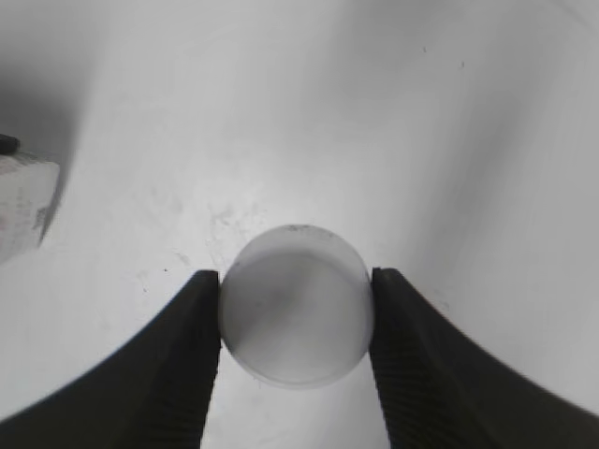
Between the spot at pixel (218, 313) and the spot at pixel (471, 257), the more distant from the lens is the spot at pixel (471, 257).
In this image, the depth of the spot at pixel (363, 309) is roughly 10.9 centimetres.
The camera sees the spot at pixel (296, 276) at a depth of 10.8 centimetres.
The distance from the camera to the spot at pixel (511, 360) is 25.5 centimetres.
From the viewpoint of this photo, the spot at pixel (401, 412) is 9.2 centimetres away.
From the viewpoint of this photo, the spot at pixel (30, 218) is 22.5 centimetres away.
